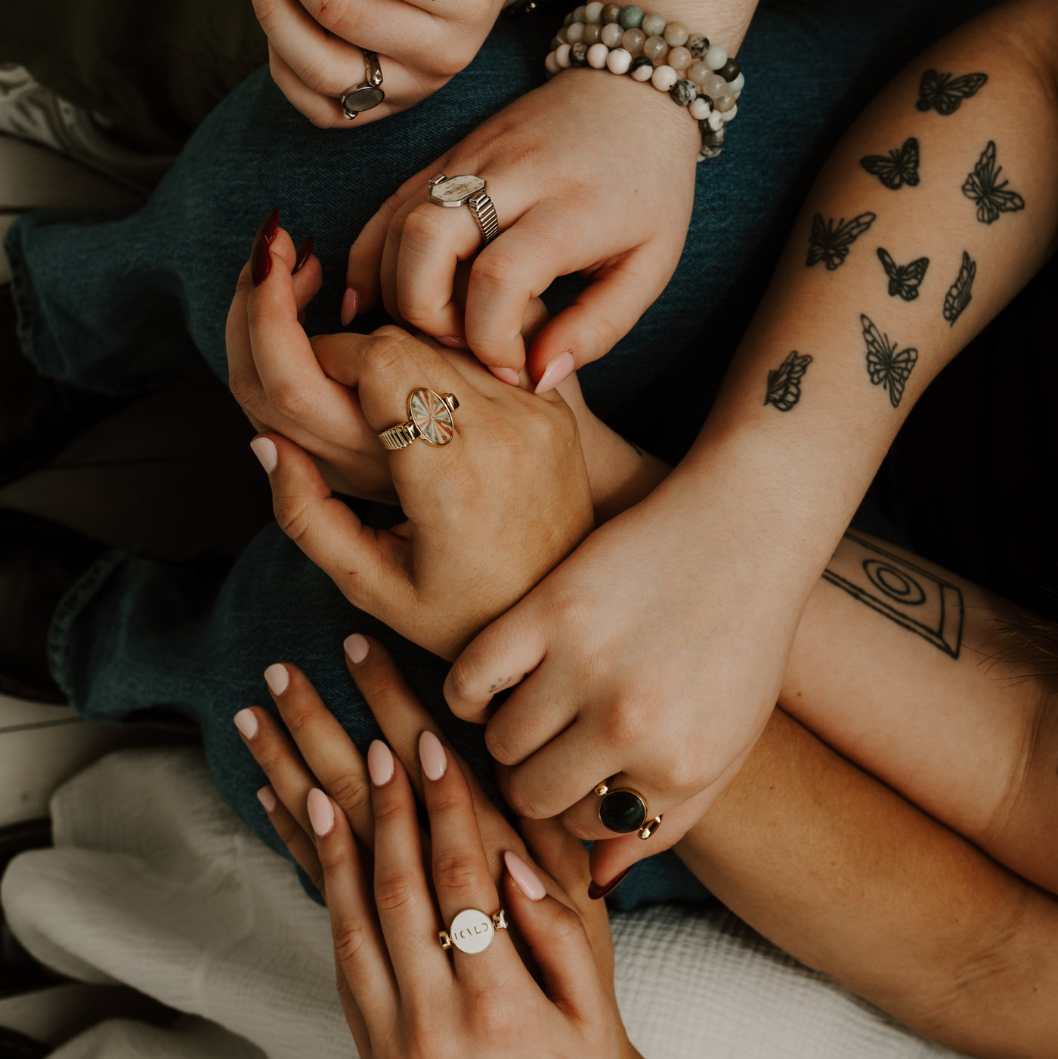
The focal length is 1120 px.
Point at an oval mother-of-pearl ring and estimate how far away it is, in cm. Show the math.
Location: (472, 931)
Edges: (440, 942), (506, 918)
Size in pixels = sqrt((506 - 440)**2 + (942 - 918)**2) = 70 px
Actual size ~ 1.9 cm
Distance from the camera = focal length * actual size / size in pixels = 1120 * 1.9 / 70 = 30.4 cm
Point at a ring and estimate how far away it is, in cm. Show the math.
Location: (424, 421)
Edges: (382, 444), (458, 399)
Size in pixels = sqrt((458 - 382)**2 + (444 - 399)**2) = 88 px
Actual size ~ 2.1 cm
Distance from the camera = focal length * actual size / size in pixels = 1120 * 2.1 / 88 = 26.7 cm
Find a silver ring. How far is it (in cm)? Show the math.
Location: (468, 198)
Edges: (435, 176), (499, 226)
Size in pixels = sqrt((499 - 435)**2 + (226 - 176)**2) = 81 px
Actual size ~ 1.9 cm
Distance from the camera = focal length * actual size / size in pixels = 1120 * 1.9 / 81 = 26.3 cm
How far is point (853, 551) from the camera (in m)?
0.369
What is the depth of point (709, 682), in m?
0.290
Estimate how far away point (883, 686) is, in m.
0.342
